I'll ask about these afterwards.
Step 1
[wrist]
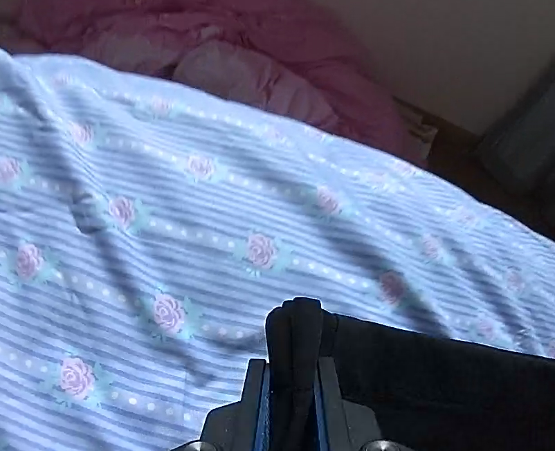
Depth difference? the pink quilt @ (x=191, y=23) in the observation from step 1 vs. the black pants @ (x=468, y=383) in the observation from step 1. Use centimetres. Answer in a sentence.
My estimate is 65.1 cm.
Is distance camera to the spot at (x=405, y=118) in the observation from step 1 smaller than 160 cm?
yes
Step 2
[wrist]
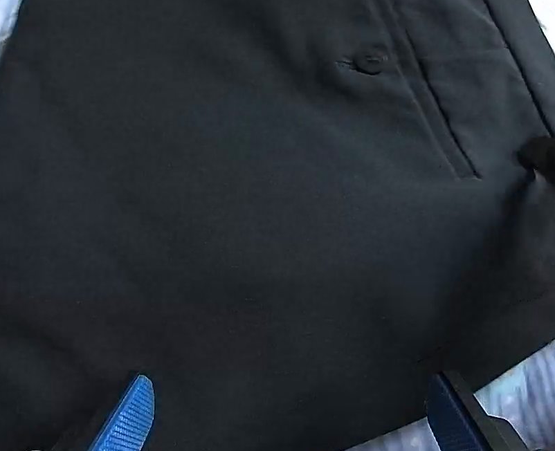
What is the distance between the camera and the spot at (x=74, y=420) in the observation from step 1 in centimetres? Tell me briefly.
16.9 cm.
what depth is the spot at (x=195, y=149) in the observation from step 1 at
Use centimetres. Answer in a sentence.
The camera is 28.0 cm from the spot at (x=195, y=149) in the observation from step 1.
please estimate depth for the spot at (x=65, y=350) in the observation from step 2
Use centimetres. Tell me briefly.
About 13.1 cm from the camera.
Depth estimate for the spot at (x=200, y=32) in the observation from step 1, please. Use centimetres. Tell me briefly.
78.9 cm.
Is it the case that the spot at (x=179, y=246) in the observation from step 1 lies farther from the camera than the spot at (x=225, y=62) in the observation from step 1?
no
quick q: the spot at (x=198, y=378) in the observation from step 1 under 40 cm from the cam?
yes
